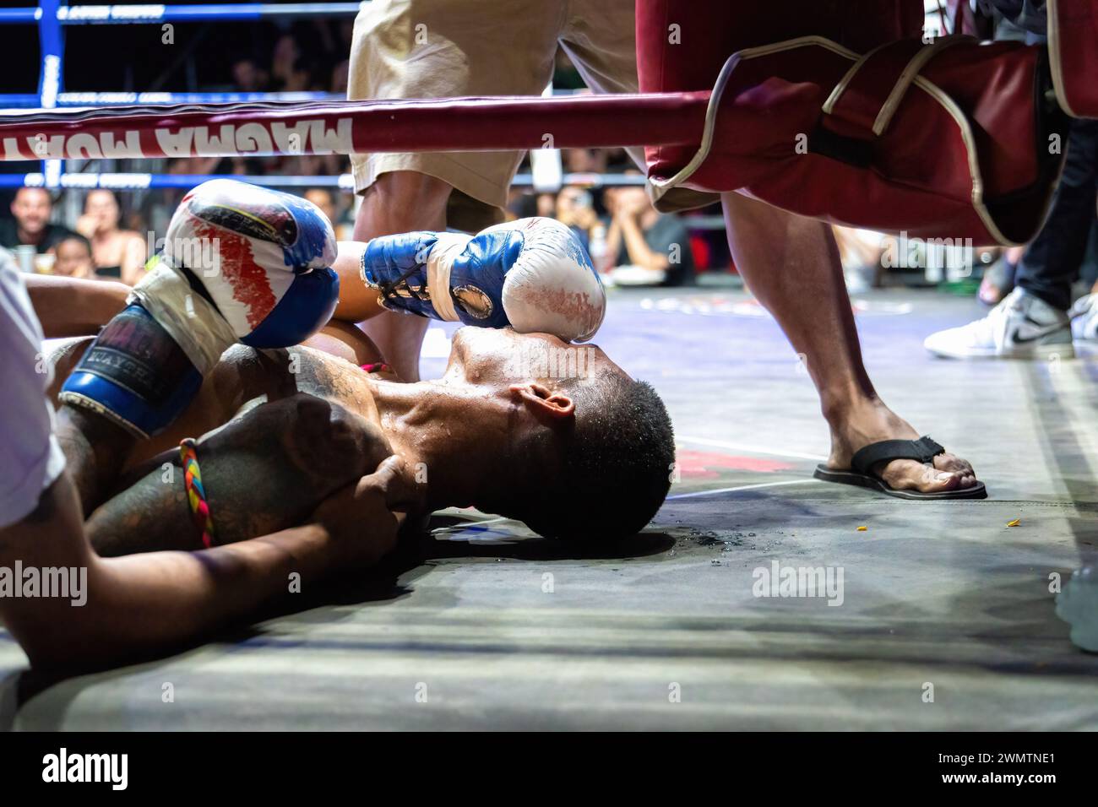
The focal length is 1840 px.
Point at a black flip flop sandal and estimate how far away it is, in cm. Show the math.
Position in the image: (888, 456)
Edge pixels: (819, 464), (981, 482)
Size in the image = √((981 - 819)² + (482 - 464)²) = 163 px
True size ≈ 19.0 cm
Distance from the camera = focal length × true size / size in the image = 1840 × 19.0 / 163 = 214.5 cm
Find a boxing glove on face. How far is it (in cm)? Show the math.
Position in the image: (209, 301)
Edge pixels: (91, 408), (315, 207)
Size in the image = √((315 - 91)² + (408 - 207)²) = 301 px
True size ≈ 27.8 cm
Distance from the camera = focal length × true size / size in the image = 1840 × 27.8 / 301 = 169.9 cm
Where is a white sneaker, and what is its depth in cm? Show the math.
Position in the image: (1009, 333)
Edge pixels: (922, 343), (1071, 324)
Size in the image = √((1071 - 922)² + (343 - 324)²) = 150 px
True size ≈ 27.9 cm
Distance from the camera = focal length × true size / size in the image = 1840 × 27.9 / 150 = 342.2 cm
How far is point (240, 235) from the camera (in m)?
1.701
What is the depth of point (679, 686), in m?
1.478
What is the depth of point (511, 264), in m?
1.918
